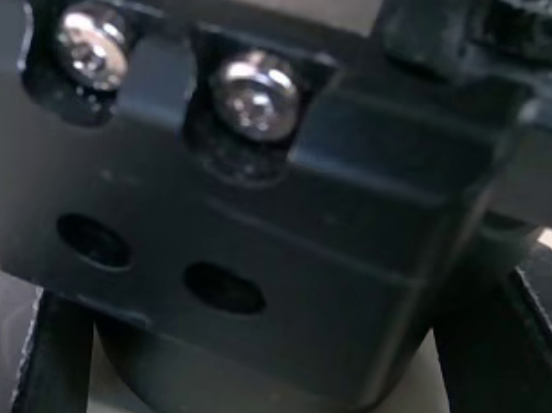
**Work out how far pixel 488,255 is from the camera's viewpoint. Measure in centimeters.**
approx. 6.2 centimeters

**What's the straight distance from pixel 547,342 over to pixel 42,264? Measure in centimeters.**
approx. 4.5 centimeters

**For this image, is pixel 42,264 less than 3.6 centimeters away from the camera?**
nope

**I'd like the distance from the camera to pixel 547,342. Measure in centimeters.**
approx. 6.7 centimeters

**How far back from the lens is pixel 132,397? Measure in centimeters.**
approx. 9.3 centimeters

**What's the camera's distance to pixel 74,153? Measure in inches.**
approx. 1.9 inches

